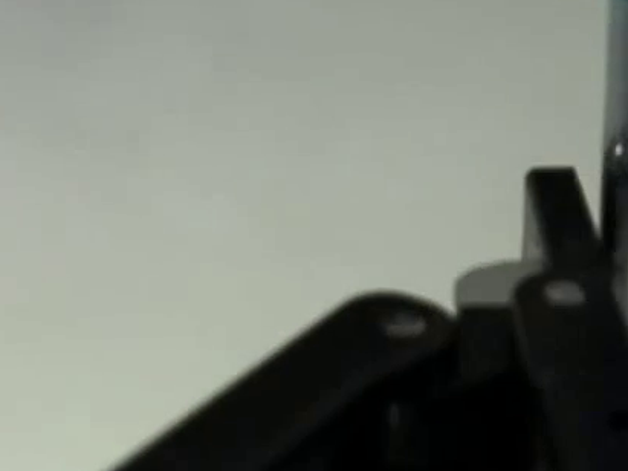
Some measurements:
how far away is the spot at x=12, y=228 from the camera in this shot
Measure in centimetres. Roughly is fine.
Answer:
108
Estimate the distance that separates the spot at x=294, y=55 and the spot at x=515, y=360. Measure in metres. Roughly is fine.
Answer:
0.90
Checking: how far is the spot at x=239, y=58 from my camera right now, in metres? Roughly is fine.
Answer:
1.00
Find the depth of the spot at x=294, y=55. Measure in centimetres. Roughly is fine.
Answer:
100
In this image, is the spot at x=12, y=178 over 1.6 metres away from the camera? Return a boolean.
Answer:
false
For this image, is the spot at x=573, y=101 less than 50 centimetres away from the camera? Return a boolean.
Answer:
false
